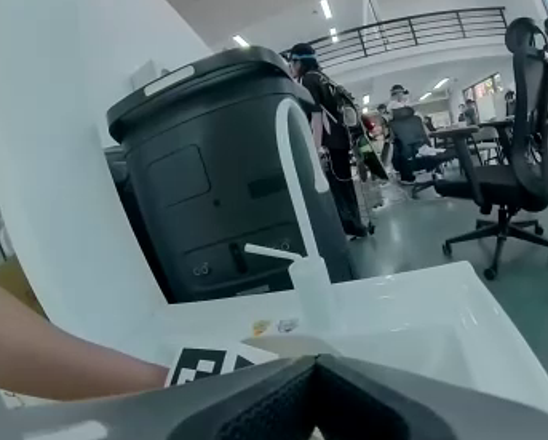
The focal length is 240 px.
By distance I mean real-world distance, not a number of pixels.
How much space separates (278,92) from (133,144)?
39.9cm

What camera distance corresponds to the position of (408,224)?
6.239 feet

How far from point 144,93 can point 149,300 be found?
49.6 cm

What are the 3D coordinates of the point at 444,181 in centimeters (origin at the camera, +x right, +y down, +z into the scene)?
(87.6, -21.6, 105.3)

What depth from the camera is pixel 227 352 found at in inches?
6.35

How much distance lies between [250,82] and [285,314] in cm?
51.9

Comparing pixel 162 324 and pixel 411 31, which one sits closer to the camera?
pixel 162 324

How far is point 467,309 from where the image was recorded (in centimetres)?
25.4

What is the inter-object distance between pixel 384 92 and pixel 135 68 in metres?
5.107

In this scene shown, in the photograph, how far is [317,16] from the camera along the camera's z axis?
4.525 metres

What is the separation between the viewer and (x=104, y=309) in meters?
0.486

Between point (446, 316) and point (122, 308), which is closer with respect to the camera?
point (446, 316)

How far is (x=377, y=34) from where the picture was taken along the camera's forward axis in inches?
169.53

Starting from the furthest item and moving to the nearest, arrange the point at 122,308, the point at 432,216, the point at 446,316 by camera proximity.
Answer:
the point at 432,216 > the point at 122,308 > the point at 446,316

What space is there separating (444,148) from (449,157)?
0.812ft

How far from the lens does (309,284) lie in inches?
13.37

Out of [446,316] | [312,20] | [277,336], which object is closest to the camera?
[446,316]

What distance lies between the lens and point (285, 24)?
4.748 m

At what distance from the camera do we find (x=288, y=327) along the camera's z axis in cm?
38.5

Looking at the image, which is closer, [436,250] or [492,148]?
[436,250]

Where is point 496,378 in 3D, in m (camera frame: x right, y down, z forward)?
(0.221, 0.163, 0.151)

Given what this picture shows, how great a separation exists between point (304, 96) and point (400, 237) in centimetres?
149.1

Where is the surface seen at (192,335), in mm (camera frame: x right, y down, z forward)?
(-170, 227, 455)
